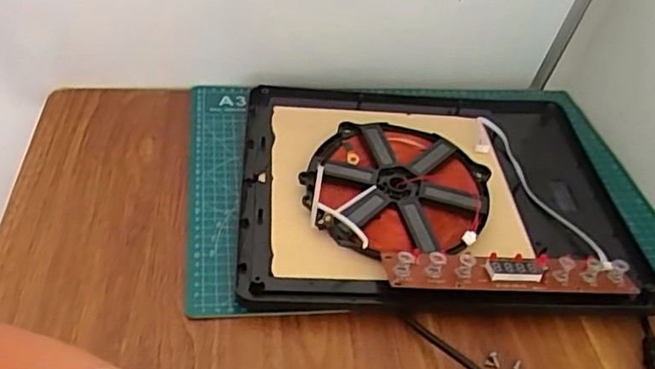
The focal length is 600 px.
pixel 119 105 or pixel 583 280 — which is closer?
pixel 583 280

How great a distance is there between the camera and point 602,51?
2.417 feet

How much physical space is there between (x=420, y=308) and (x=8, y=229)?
34.5 cm

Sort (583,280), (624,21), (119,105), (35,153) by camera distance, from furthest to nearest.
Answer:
(624,21) → (119,105) → (35,153) → (583,280)

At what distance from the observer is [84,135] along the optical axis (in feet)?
1.915

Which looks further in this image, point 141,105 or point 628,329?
point 141,105

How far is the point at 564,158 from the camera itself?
2.047 ft

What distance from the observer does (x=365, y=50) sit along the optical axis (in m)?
0.745

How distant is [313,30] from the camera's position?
2.245 ft

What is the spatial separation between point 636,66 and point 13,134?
29.83 inches

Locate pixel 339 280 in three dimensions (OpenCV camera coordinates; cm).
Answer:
(0.9, 7.6, 47.3)

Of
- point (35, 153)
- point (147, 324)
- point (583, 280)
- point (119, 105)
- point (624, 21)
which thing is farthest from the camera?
point (624, 21)

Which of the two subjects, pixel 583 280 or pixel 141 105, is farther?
pixel 141 105

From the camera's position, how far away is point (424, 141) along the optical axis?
58.4cm

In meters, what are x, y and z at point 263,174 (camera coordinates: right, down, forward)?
(-0.059, -0.009, 0.545)

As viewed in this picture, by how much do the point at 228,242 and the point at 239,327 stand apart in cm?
8.0

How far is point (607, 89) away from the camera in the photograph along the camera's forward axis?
78.7cm

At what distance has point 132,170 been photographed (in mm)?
552

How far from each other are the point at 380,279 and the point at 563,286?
0.480ft

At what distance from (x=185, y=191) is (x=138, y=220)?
0.175ft

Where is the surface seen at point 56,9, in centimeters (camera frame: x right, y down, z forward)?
(-28.9, -18.7, 63.2)

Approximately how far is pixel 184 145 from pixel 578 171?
0.397 meters

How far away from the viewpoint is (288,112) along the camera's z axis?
2.079 ft
